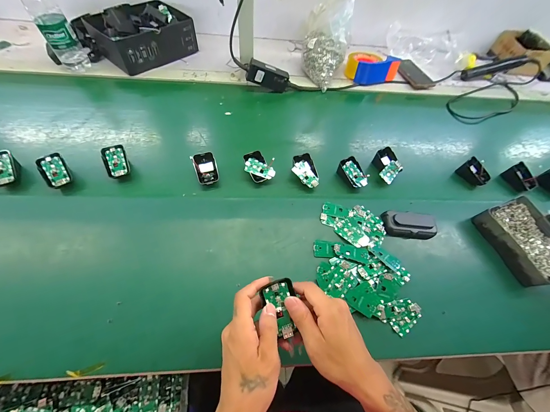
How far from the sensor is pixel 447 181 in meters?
0.608

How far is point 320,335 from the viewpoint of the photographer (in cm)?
26.7

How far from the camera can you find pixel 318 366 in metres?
0.262

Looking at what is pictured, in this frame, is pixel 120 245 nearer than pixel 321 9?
Yes

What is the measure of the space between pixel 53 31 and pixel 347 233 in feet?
2.752

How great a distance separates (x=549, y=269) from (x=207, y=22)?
1.128 meters

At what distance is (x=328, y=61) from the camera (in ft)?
2.272

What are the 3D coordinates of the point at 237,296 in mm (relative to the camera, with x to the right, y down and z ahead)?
(-42, 104, 271)

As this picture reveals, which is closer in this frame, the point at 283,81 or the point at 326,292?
the point at 326,292

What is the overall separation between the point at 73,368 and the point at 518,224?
33.40 inches

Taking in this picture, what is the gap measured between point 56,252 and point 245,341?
1.280 feet

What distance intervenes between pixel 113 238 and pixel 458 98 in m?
1.027

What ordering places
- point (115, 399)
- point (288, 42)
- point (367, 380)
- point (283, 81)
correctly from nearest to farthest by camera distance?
point (367, 380) → point (115, 399) → point (283, 81) → point (288, 42)

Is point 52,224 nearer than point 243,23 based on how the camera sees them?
Yes

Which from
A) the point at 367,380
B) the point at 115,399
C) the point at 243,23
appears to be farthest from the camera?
the point at 243,23

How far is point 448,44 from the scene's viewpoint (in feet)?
2.753

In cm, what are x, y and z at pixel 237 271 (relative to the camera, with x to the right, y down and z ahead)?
(-6.6, 11.7, 42.2)

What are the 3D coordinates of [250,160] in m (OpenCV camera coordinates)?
(-0.053, -0.099, 0.512)

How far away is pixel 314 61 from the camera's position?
0.690m

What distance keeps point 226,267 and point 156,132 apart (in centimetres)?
38.5

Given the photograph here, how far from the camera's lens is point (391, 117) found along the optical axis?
78.2cm

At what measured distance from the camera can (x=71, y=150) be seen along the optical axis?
1.744 ft

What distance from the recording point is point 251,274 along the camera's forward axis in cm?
41.9
